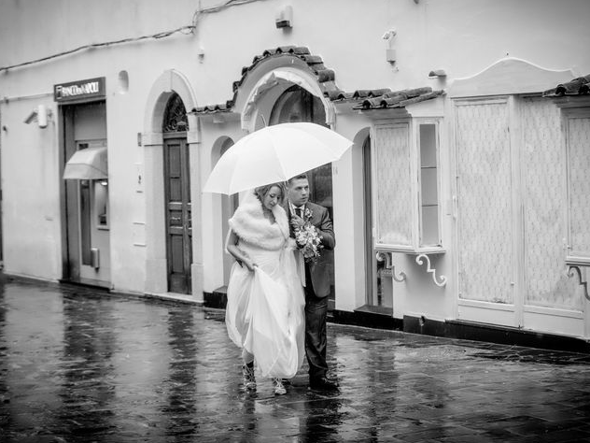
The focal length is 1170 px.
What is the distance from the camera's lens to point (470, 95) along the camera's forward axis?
1242cm

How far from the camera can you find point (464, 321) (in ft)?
41.8

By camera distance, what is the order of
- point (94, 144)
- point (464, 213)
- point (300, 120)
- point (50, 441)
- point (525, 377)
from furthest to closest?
point (94, 144)
point (300, 120)
point (464, 213)
point (525, 377)
point (50, 441)

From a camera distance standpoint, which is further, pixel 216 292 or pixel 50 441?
pixel 216 292

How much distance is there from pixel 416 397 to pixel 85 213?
12.7 metres

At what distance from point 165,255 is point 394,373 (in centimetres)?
823

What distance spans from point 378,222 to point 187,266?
5505 millimetres

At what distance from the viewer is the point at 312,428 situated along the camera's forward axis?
869 centimetres

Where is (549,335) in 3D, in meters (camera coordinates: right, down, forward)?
(2.53, 1.13, 11.69)

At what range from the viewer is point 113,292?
1976 cm

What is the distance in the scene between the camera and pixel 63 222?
852 inches

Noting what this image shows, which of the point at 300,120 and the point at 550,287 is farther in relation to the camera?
the point at 300,120

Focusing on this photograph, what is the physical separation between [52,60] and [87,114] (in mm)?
1298

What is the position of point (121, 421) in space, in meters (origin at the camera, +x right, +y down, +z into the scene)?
(-1.37, 1.58, 9.30)

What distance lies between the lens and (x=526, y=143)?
12.0 m

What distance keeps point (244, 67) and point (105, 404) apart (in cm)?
684

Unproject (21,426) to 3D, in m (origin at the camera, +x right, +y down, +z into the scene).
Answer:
(-2.15, 1.62, 9.26)

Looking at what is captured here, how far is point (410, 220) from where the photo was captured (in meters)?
12.9

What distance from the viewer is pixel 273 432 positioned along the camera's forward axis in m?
8.61

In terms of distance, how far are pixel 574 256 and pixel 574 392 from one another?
1.68m

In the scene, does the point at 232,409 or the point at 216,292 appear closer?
the point at 232,409

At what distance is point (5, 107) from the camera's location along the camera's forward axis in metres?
23.6

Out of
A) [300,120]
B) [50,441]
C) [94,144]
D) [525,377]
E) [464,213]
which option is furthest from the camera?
[94,144]
